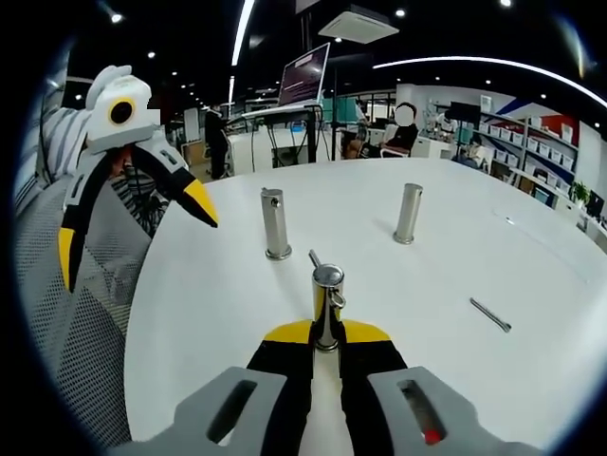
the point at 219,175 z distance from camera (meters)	3.27
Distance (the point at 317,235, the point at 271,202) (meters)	0.08
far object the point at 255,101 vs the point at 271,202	point at 255,101
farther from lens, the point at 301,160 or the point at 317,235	point at 301,160
